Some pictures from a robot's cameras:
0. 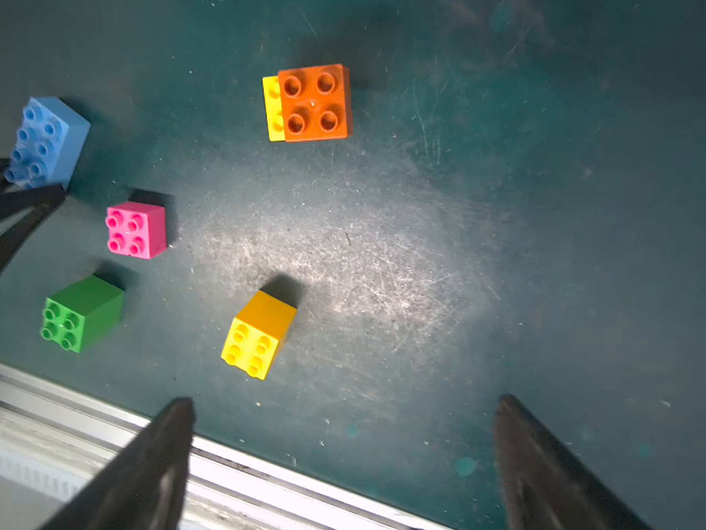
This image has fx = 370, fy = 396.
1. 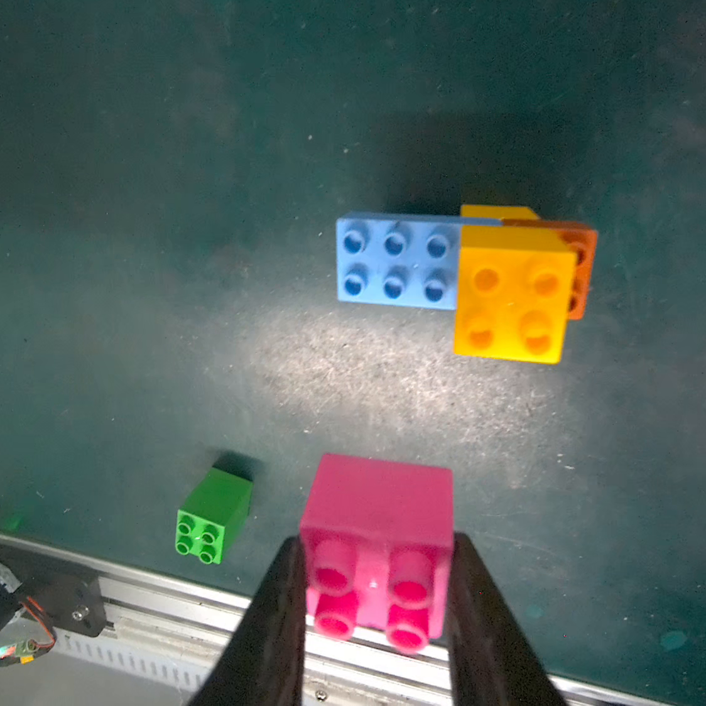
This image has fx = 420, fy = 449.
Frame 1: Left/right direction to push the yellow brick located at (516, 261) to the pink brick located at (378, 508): left.
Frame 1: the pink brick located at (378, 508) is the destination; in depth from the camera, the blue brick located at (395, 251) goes closer
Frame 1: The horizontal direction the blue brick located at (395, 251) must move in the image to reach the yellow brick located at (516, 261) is right.
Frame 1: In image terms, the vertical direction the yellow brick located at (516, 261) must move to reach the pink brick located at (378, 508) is down.
